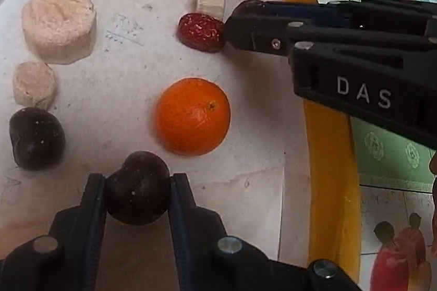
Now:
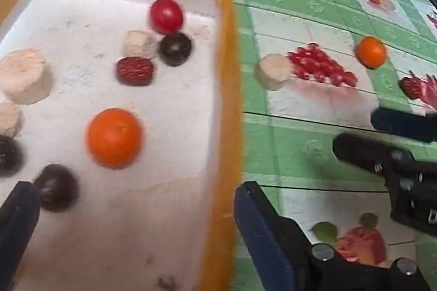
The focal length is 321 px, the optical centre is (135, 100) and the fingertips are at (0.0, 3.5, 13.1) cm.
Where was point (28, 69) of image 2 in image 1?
[73, 15]
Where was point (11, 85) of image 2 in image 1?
[46, 37]
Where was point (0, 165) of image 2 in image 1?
[35, 153]
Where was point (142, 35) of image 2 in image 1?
out of view
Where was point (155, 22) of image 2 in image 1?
out of view
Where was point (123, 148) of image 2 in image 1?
[214, 132]
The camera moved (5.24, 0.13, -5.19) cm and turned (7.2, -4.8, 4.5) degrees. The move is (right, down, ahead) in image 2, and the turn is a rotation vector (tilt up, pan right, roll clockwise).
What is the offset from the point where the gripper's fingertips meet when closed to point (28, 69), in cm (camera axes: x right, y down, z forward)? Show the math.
Same point in image 1: (73, 15)
Lens distortion: small
Corrected for the turn = (73, 15) rotated by (-7.2, 4.8, -4.5) degrees = (97, 62)
Disparity in x = 97 - 28 = 69 px
Pixels from centre = 97 - 135 = -38 px
Depth = (focal length × move right - pixels from centre × move ahead) / disparity = (321 × 5.24 - (-38) × (-5.19)) / 69 = (1682.04 - 197.22) / 69 = 1484.82 / 69 = 21.5 cm
Right of the camera ≈ -7.4 cm
Down from the camera ≈ -2.2 cm
From the fingertips = (right, down, depth) - fingertips = (-7.4, -2.2, 21.5) - (0.0, 3.5, 13.1) = (-7.4, -5.7, 8.4) cm
Between the fingers? no
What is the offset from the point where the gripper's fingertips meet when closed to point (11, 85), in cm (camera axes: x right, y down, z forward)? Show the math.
Same point in image 1: (46, 37)
Lens distortion: too large to triangulate
Depth by eye ≈ 19.8 cm
Right of the camera ≈ -8.1 cm
Down from the camera ≈ -1.0 cm
From the fingertips = (right, down, depth) - fingertips = (-8.1, -1.0, 19.8) - (0.0, 3.5, 13.1) = (-8.1, -4.5, 6.7) cm
Between the fingers? no
